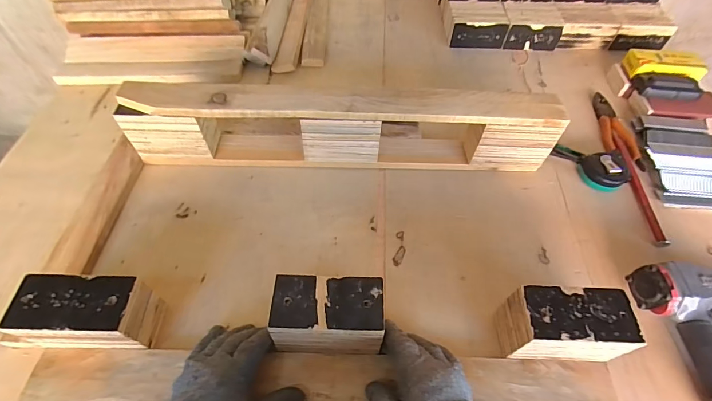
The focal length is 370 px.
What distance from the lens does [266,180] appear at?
596 millimetres

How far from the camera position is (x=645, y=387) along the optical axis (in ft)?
1.444

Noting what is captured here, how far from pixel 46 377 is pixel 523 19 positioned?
0.969 metres

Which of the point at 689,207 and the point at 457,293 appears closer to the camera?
the point at 457,293

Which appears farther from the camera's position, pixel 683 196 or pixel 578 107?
pixel 578 107

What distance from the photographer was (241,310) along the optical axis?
47.4 cm

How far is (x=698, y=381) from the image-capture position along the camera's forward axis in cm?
42.7

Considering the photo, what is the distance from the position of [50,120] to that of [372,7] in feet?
2.379

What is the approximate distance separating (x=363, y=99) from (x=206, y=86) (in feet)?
0.749

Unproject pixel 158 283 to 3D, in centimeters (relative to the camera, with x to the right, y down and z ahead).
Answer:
(-25.3, 10.7, 47.6)

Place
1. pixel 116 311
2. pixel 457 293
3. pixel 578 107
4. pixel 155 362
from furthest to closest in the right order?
pixel 578 107 > pixel 457 293 > pixel 155 362 > pixel 116 311

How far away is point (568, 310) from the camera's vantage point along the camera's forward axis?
39.6cm

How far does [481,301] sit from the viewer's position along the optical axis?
0.490 meters

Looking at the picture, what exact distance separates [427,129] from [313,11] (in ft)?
1.444

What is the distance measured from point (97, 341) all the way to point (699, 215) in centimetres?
82.3

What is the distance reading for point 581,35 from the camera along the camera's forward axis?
79.7cm

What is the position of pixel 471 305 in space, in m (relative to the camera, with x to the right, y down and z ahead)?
(0.152, 0.138, 0.487)

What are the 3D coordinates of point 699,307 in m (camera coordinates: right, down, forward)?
(0.419, 0.130, 0.452)

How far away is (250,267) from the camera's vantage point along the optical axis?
1.666ft

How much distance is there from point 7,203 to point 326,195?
47.8cm

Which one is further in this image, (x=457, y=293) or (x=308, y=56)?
(x=308, y=56)

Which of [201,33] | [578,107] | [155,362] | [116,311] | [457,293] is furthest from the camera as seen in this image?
[201,33]

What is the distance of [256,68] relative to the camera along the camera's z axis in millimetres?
760
